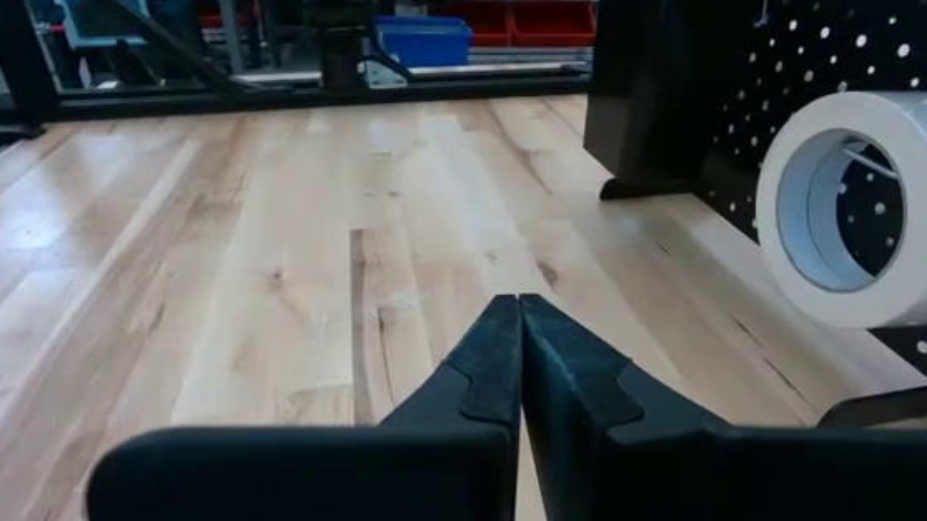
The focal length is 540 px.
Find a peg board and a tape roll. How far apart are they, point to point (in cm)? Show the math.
Peg board: at (882, 4), depth: about 27.4 cm
Tape roll: at (926, 129), depth: about 21.7 cm
Offset across the image: about 7.9 cm
Depth offset = 27.4 - 21.7 = 5.7 cm
Distance = sqrt(offset across the image^2 + depth offset^2) = sqrt(7.9^2 + 5.7^2) = 9.7 cm
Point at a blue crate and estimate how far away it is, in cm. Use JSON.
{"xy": [426, 40], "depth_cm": 263.4}
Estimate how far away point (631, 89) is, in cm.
35.6
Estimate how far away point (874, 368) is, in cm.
29.8
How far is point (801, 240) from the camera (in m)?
0.297
